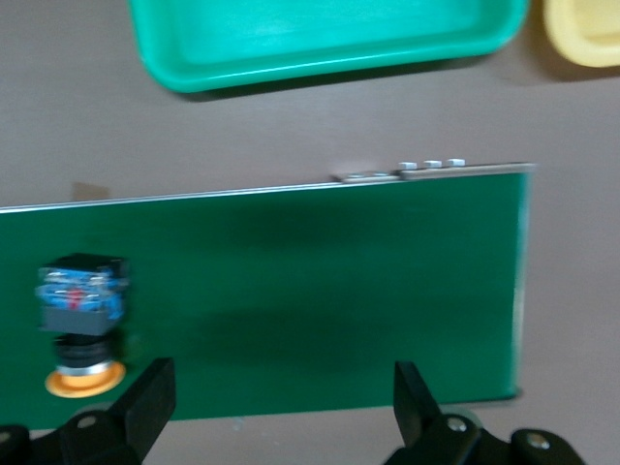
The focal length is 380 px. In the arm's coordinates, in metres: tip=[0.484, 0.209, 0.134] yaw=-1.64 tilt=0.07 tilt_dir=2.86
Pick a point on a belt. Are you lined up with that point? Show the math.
Belt: at (320, 281)
Going straight down, the gripper lands at: (295, 310)
Error right in the picture ≈ 0.016 m
Error up in the picture ≈ 0.019 m
Picture right, in the arm's axes = (cos(yaw), sin(yaw)) = (cos(-1.64), sin(-1.64)) = (-0.069, -0.998)
Picture up, in the arm's axes = (-sin(yaw), cos(yaw)) = (0.998, -0.069)
Move = error right × picture right + error up × picture up = 0.016 × (-0.069, -0.998) + 0.019 × (0.998, -0.069) = (0.018, -0.017) m
Target = tip + move = (0.484, 0.209) + (0.018, -0.017) = (0.502, 0.192) m
Length of the move = √(0.018² + (-0.017)²) = 0.025 m
Lined up (within 0.02 m)? 0.025 ≥ 0.02, so no
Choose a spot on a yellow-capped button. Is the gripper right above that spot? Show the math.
Yellow-capped button: at (82, 325)
Going straight down, the gripper lands at: (295, 310)
Error right in the picture ≈ -0.121 m
Error up in the picture ≈ 0.001 m
Picture right, in the arm's axes = (cos(yaw), sin(yaw)) = (cos(-1.64), sin(-1.64)) = (-0.069, -0.998)
Picture up, in the arm's axes = (-sin(yaw), cos(yaw)) = (0.998, -0.069)
Move = error right × picture right + error up × picture up = -0.121 × (-0.069, -0.998) + 0.001 × (0.998, -0.069) = (0.009, 0.121) m
Target = tip + move = (0.484, 0.209) + (0.009, 0.121) = (0.493, 0.330) m
Length of the move = √(0.009² + 0.121²) = 0.121 m
Lined up (within 0.02 m)? 0.121 ≥ 0.02, so no
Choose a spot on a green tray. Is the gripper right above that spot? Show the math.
Green tray: at (329, 48)
Going straight down, the gripper lands at: (295, 310)
Error right in the picture ≈ 0.025 m
Error up in the picture ≈ 0.169 m
Picture right, in the arm's axes = (cos(yaw), sin(yaw)) = (cos(-1.64), sin(-1.64)) = (-0.069, -0.998)
Picture up, in the arm's axes = (-sin(yaw), cos(yaw)) = (0.998, -0.069)
Move = error right × picture right + error up × picture up = 0.025 × (-0.069, -0.998) + 0.169 × (0.998, -0.069) = (0.167, -0.037) m
Target = tip + move = (0.484, 0.209) + (0.167, -0.037) = (0.651, 0.172) m
Length of the move = √(0.167² + (-0.037)²) = 0.171 m
Lined up (within 0.02 m)? 0.171 ≥ 0.02, so no
